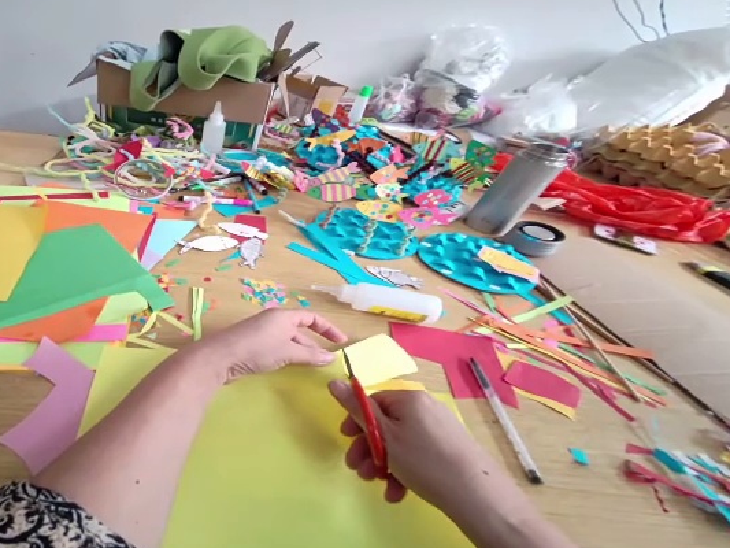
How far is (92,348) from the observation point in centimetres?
35.2

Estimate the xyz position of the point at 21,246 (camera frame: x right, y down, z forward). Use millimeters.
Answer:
(-378, -33, 394)

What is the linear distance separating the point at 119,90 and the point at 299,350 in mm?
640

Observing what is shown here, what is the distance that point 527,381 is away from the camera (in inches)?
20.37

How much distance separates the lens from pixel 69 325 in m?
0.356

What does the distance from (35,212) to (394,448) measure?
49.6 cm

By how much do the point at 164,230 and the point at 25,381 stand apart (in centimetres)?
28.3

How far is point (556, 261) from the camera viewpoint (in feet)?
2.408

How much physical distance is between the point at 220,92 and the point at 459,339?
23.89 inches

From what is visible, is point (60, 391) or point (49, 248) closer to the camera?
point (60, 391)

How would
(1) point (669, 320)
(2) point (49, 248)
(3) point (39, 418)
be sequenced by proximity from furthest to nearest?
(1) point (669, 320) → (2) point (49, 248) → (3) point (39, 418)

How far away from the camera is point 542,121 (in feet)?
3.801

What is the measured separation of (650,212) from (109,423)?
0.894 metres

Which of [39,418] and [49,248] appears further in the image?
[49,248]

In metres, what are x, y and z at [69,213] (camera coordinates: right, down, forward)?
(-0.373, -0.097, 0.465)

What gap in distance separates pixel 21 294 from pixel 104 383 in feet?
0.495

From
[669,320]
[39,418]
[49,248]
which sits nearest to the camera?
[39,418]

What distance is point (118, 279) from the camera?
417 millimetres

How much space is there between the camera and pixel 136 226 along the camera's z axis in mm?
496

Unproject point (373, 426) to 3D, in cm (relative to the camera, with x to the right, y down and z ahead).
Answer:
(0.0, 12.9, 31.7)

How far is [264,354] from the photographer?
335 millimetres

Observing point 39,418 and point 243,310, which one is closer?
point 39,418

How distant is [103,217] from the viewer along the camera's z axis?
484 millimetres
